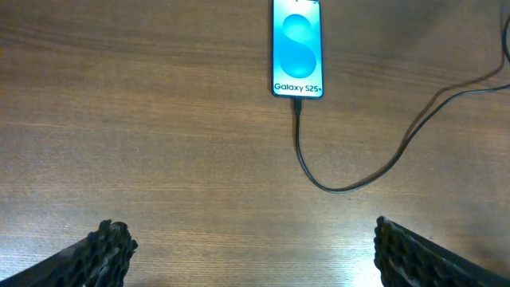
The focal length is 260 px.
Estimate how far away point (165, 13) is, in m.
0.36
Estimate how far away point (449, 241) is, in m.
0.38
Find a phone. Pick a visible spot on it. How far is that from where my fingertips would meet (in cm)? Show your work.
Where the fingertips would meet: at (252, 235), depth ≈ 9.5 cm
Phone: at (298, 76), depth ≈ 37.0 cm
Ahead = object depth - fingertip depth = 37.0 - 9.5 = 27.5 cm
Right of the fingertips ≈ 6.2 cm
Down from the fingertips ≈ -13.0 cm
Straight-line distance = sqrt(ahead^2 + right^2 + down^2) = sqrt(27.5^2 + 6.2^2 + (-13.0)^2) = 31.0 cm
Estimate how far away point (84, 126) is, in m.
0.32
